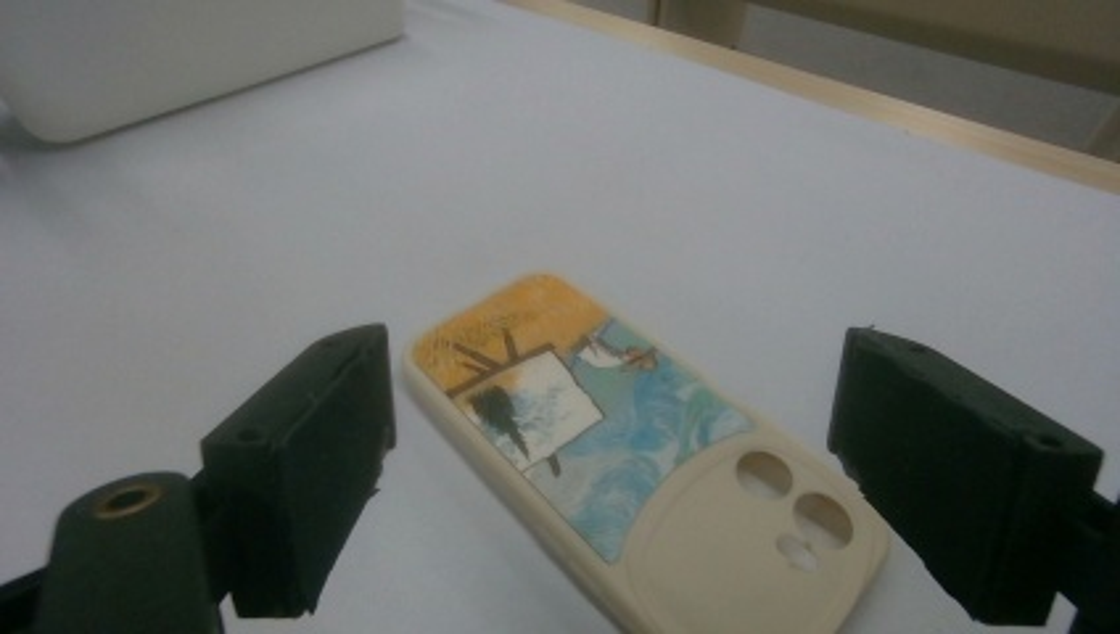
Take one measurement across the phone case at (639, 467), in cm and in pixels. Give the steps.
Real span ≈ 8.4 cm
Edge pixels: (566, 572), (703, 378)
Apparent span = sqrt((703 - 566)^2 + (572 - 378)^2) = 237 px
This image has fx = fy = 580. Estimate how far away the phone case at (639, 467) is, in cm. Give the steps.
Depth = focal length * real span / apparent span = 580 * 8.4 / 237 = 20.6 cm
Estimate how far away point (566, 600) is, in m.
0.169
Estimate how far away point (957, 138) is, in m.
0.401
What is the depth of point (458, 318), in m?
0.233
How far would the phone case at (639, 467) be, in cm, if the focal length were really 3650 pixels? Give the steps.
Depth = focal length * real span / apparent span = 3650 * 8.4 / 237 = 129.4 cm
